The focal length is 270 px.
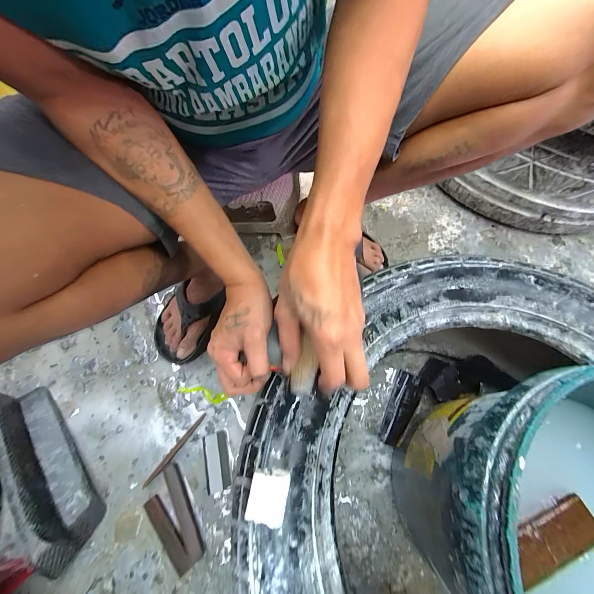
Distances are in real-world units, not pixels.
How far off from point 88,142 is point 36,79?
4.6 cm

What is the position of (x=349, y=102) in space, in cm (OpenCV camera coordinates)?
(4.3, -15.8, 21.7)

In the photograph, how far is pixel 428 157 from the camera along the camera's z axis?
361 millimetres

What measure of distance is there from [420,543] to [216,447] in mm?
314

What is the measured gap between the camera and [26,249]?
0.180m

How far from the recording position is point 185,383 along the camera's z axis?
51.8 cm

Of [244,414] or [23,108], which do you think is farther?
[244,414]

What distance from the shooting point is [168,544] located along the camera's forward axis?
423 millimetres

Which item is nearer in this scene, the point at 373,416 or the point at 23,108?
the point at 23,108

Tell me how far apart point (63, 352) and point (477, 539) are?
697mm

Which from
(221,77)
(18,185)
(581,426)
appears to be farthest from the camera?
(581,426)

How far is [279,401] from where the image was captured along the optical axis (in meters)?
0.295

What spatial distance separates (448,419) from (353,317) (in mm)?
240

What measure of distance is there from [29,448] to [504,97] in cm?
83.0

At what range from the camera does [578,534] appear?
27.5 cm

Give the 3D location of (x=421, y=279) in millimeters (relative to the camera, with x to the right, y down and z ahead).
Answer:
(164, -23, 353)

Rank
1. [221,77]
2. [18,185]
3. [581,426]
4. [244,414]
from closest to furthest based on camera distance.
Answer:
[18,185]
[221,77]
[581,426]
[244,414]

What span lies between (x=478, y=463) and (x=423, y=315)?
172mm

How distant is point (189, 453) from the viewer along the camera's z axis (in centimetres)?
47.5

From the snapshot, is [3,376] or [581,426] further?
[3,376]

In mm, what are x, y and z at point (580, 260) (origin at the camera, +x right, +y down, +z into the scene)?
(689, -90, 649)

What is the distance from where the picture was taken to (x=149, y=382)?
0.517m

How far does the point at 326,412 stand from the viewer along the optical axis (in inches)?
11.87
